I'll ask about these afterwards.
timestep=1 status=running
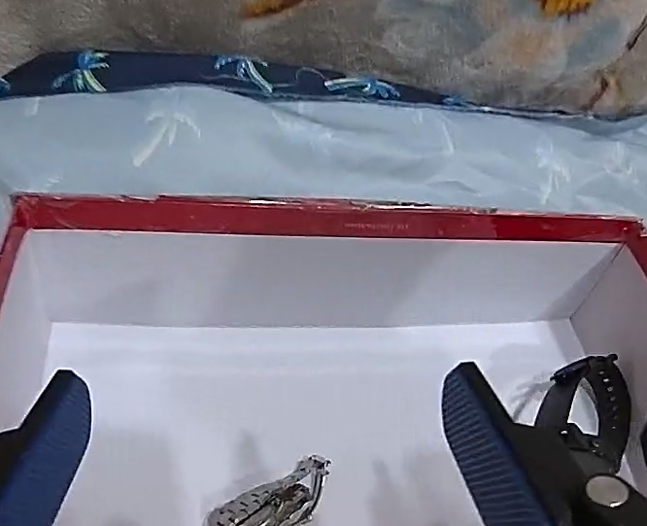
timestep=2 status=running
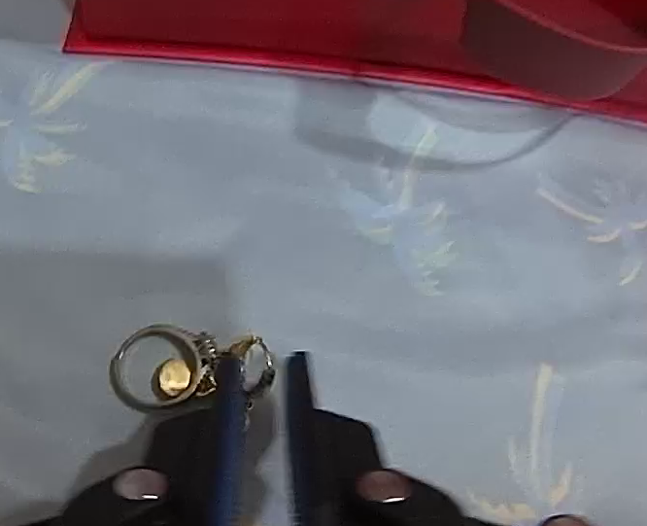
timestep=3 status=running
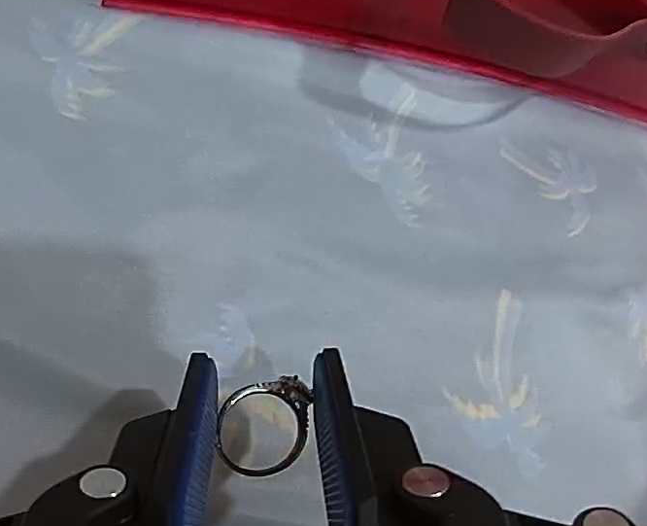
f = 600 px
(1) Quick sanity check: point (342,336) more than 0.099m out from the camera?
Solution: Yep
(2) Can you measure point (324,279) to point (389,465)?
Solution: 0.090m
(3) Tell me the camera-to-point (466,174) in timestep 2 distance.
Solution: 0.181m
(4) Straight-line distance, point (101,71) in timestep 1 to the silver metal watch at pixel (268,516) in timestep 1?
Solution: 0.279m
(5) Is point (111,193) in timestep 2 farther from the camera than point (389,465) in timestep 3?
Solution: Yep
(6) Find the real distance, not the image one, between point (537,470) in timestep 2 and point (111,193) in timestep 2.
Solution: 0.134m
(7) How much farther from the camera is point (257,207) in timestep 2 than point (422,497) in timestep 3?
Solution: 0.080m
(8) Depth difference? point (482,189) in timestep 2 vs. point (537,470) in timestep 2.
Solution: 0.035m
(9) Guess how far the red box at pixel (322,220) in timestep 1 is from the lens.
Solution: 0.266m
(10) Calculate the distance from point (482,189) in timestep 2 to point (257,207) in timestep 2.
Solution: 0.071m
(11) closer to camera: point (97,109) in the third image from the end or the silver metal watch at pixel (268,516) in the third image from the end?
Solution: The silver metal watch at pixel (268,516) in the third image from the end
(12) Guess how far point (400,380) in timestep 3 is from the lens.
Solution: 0.168m
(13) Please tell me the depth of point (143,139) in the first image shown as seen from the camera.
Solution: 0.327m
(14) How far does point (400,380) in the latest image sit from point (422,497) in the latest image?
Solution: 0.091m
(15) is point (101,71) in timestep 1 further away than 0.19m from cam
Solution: Yep
